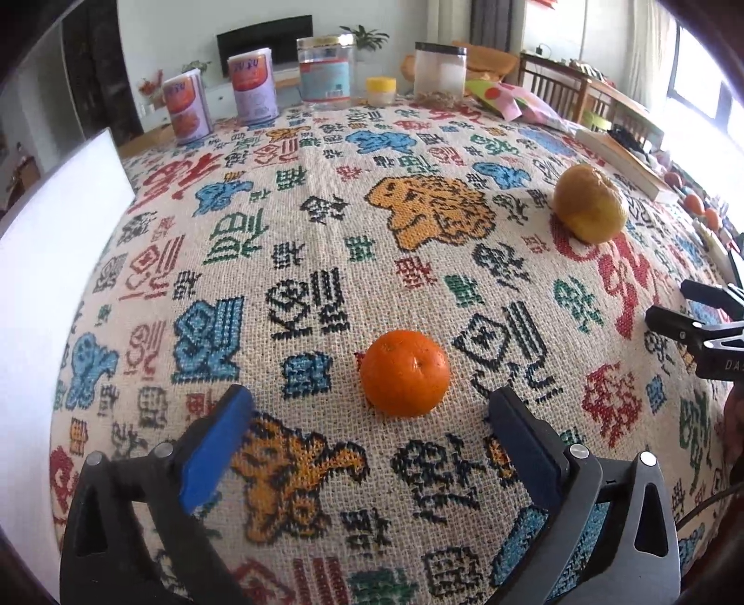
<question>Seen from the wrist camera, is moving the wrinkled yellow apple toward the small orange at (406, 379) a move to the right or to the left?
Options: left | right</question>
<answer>left</answer>
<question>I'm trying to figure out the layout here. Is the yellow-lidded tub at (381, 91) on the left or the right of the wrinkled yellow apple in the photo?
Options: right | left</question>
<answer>left</answer>
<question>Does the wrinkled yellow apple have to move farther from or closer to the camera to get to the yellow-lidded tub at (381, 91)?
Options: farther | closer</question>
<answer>farther</answer>
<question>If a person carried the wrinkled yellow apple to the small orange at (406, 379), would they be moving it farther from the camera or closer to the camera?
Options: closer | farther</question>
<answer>closer</answer>
